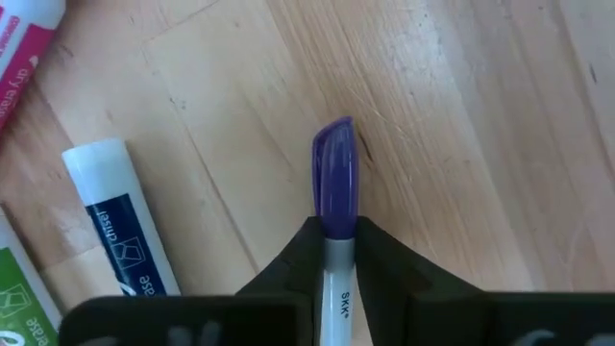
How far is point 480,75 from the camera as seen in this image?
0.093 m

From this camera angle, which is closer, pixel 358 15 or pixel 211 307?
pixel 211 307

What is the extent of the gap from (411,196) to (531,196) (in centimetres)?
3.8

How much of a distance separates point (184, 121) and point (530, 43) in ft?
0.360

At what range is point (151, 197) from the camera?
11.0 cm

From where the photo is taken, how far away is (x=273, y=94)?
9.9 centimetres

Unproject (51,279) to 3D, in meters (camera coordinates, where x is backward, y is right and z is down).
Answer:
(-0.121, -0.101, 0.041)

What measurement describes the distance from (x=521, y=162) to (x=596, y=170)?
0.075ft

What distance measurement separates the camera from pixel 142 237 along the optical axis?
0.338ft

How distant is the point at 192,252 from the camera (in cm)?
11.3

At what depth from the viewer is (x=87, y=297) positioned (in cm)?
12.1

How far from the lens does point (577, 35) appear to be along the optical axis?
3.50 inches

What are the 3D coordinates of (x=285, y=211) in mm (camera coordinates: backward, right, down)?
(-107, -8, 13)

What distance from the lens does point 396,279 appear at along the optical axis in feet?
0.213

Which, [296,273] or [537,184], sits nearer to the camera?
[296,273]

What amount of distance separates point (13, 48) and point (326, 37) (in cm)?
9.7

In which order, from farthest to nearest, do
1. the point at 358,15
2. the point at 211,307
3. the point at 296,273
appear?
the point at 358,15
the point at 296,273
the point at 211,307

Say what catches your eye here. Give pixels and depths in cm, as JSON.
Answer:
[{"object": "purple cap", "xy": [335, 173], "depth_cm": 9.9}, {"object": "white barrel", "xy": [337, 286], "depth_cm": 10.2}, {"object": "blue label", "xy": [110, 221], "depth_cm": 9.7}]
